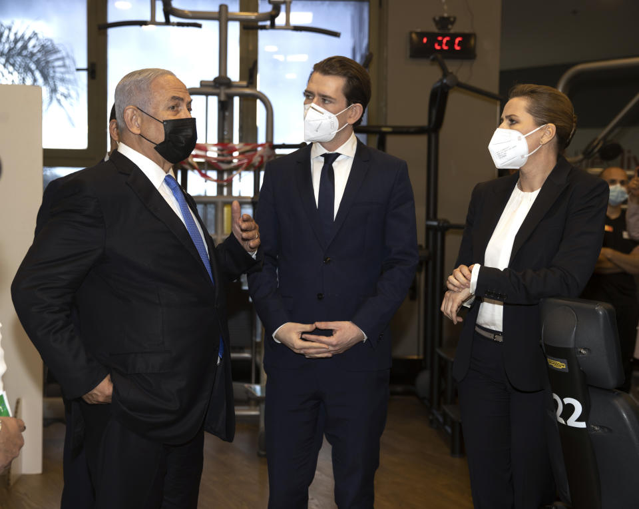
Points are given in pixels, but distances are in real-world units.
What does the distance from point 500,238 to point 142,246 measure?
3.42ft

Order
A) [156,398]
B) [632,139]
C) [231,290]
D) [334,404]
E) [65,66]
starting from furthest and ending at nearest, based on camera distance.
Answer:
1. [632,139]
2. [65,66]
3. [231,290]
4. [334,404]
5. [156,398]

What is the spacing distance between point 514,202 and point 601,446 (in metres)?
0.80

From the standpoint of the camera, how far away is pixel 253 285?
6.67 feet

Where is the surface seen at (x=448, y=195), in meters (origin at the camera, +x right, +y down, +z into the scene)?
(0.98, -0.45, 4.97)

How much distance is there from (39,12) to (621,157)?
6.55 metres

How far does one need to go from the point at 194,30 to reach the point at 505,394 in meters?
3.91

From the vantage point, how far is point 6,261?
3.12 metres

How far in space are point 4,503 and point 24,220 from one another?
4.17ft

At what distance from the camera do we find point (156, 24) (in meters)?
3.71

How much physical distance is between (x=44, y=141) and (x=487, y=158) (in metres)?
3.31

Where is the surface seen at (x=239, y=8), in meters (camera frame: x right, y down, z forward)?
(-0.59, -1.81, 4.86)

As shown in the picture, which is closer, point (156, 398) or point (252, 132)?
point (156, 398)

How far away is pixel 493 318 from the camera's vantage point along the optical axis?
6.31ft

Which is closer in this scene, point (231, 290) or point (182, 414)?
point (182, 414)

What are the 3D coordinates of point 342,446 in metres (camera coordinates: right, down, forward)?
(0.07, 0.57, 1.95)

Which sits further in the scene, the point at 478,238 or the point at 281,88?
the point at 281,88

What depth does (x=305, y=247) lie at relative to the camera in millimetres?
1974

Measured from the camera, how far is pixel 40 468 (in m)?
3.18

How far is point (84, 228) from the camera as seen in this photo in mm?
1550

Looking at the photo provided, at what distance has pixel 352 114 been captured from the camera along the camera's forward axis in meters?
2.06

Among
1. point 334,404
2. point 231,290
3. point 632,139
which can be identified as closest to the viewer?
point 334,404

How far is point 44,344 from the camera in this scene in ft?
4.94
